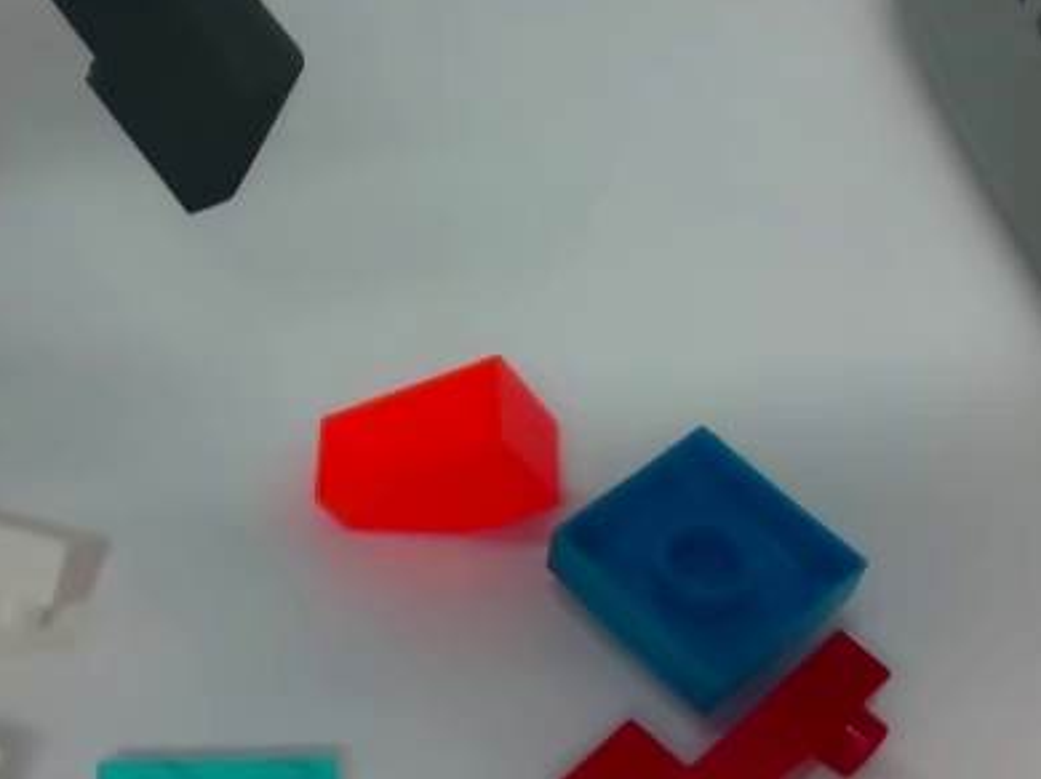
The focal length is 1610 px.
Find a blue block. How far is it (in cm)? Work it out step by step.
Location: (695, 558)
Edge pixels: (622, 481), (788, 647)
Size in pixels = sqrt((788 - 622)^2 + (647 - 481)^2) = 235 px
Real size ≈ 3.3 cm
Distance = focal length * real size / size in pixels = 1610 * 3.3 / 235 = 22.6 cm
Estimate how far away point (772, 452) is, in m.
0.260
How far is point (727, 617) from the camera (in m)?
0.227
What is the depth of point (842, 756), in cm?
21.9
